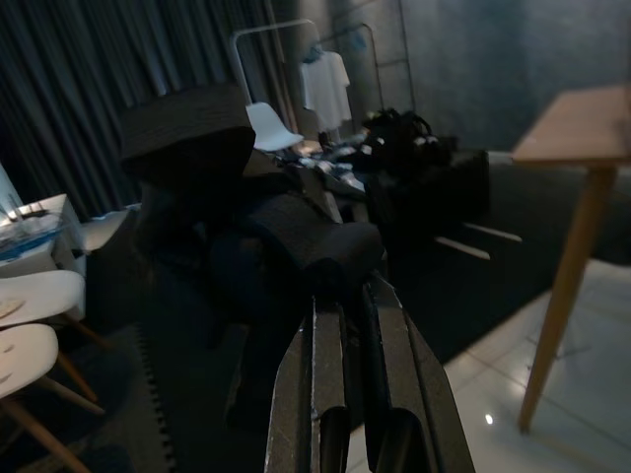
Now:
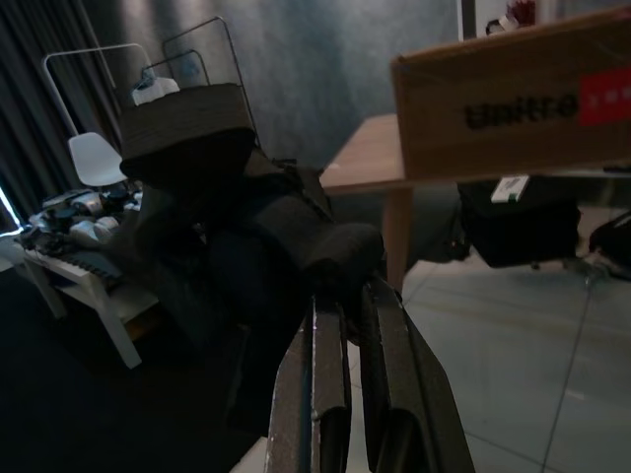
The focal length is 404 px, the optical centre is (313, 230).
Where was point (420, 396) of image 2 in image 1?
on the gripper
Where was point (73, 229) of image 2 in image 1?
hidden
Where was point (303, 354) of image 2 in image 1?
on the gripper
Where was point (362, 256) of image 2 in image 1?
on the gripper
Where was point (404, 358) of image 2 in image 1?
on the gripper
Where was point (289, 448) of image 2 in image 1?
on the gripper
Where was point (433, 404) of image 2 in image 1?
on the gripper
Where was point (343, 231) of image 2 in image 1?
on the gripper
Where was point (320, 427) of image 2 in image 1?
on the gripper
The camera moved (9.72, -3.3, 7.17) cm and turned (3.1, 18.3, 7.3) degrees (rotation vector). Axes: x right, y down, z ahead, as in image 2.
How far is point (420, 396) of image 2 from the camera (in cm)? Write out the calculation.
Match in image 1: it moves with the camera, so can't triangulate
Depth by eye: about 7.0 cm
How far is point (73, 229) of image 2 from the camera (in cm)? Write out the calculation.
Match in image 1: hidden, so can't triangulate
Depth by eye: about 165.5 cm
